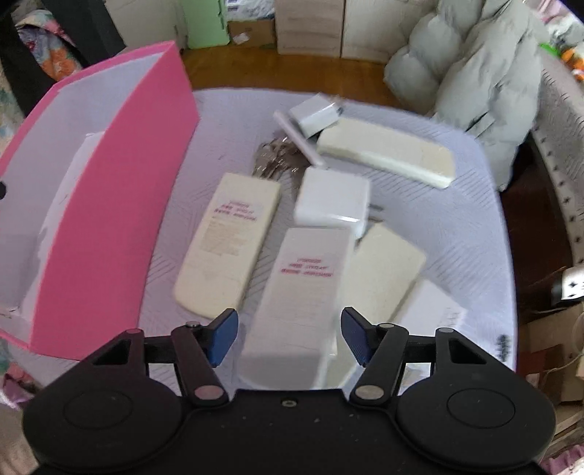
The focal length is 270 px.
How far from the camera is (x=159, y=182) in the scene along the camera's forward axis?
224 mm

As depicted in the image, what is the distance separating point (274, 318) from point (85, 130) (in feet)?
1.20

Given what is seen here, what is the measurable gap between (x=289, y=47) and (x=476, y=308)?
2028mm

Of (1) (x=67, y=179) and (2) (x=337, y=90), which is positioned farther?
(2) (x=337, y=90)

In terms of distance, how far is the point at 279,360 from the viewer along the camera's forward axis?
15.8 centimetres

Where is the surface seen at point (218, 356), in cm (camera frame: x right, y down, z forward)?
(-2.7, 4.0, 9.8)

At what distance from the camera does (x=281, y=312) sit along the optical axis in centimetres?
17.6

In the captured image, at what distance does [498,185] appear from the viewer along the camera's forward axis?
720 mm

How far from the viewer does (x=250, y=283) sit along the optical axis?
0.21m

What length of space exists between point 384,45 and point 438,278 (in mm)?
1927

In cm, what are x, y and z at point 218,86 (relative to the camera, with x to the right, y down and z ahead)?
(-43.8, -105.6, 143.7)

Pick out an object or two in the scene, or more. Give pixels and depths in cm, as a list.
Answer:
- box (109, 204): 15.8 cm
- table (456, 219): 22.7 cm
- white charger block (331, 201): 20.4 cm
- cream remote (226, 248): 20.7 cm
- small adapter (315, 113): 23.4 cm

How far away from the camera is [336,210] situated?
0.20 m

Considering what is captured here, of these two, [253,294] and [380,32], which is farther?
[380,32]

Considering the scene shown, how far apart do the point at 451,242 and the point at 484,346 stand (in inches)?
3.94

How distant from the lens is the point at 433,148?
24.0 cm

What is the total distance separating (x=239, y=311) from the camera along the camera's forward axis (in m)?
0.20
